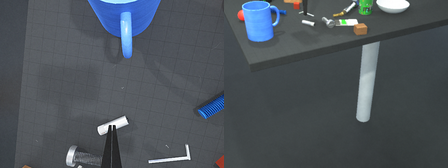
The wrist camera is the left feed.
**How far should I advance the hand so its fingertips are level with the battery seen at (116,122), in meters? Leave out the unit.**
0.027

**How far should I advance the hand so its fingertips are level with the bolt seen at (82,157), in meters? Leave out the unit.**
0.020

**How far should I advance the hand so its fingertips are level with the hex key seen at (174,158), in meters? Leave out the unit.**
0.020

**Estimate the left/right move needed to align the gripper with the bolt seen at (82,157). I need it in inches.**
left by 1.9

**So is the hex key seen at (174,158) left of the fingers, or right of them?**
right

